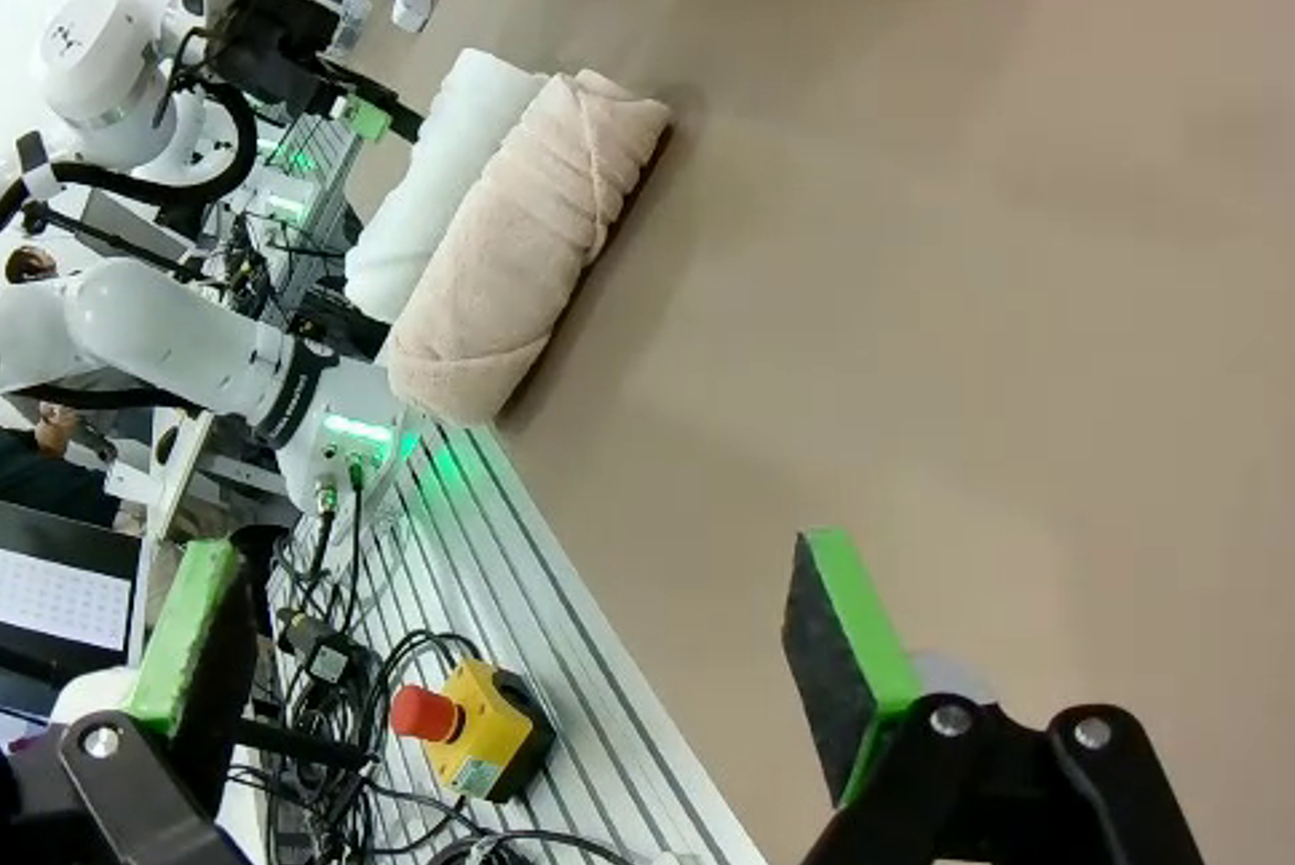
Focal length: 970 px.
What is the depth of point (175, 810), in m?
0.079
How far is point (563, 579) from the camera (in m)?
0.711
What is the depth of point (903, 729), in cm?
9.1
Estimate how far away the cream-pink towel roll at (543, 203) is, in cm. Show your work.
True span ≈ 21.7 cm
Edges: (428, 412), (611, 82)
Span in pixels = √((611 - 428)² + (412 - 82)²) = 377 px
Distance = focal length · true span / span in pixels = 970 · 21.7 / 377 = 55.8 cm
